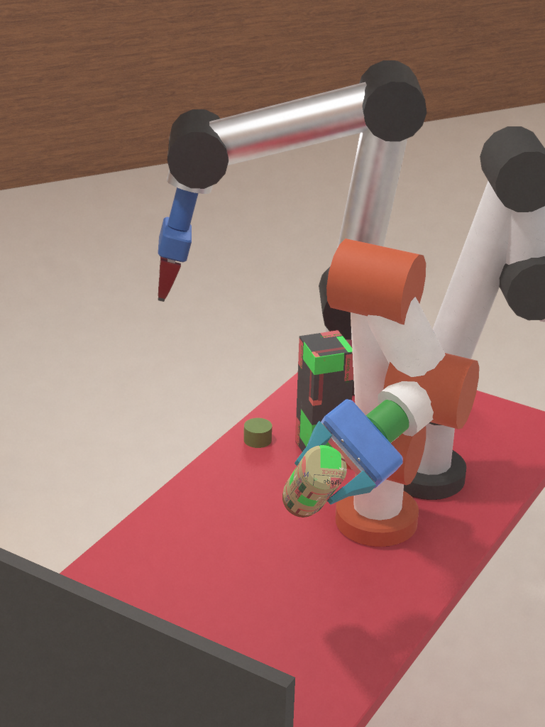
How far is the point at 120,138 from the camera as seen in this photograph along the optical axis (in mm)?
5130

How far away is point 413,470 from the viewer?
6.884ft

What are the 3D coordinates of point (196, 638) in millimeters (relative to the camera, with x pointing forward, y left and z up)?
(1574, 89, -322)

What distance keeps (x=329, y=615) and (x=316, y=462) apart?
32.8 centimetres

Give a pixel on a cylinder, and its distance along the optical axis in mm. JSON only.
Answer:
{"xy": [257, 432], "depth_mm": 2346}

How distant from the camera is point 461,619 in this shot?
299.0 centimetres

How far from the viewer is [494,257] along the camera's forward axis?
6.712 ft

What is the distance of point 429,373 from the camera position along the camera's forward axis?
1875mm

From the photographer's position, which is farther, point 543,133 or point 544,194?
point 543,133

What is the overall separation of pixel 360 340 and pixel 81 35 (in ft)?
10.73

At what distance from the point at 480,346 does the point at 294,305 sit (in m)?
0.61

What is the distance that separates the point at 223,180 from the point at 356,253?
334.5 centimetres

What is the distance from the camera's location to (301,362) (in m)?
2.28

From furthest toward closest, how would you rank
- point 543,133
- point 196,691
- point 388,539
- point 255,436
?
point 543,133, point 255,436, point 388,539, point 196,691

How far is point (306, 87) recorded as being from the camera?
540.3 centimetres

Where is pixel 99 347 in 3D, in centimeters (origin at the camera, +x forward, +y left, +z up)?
(400.4, 51.4, 4.7)

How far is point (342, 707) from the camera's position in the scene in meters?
1.82

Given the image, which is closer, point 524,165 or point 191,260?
point 524,165
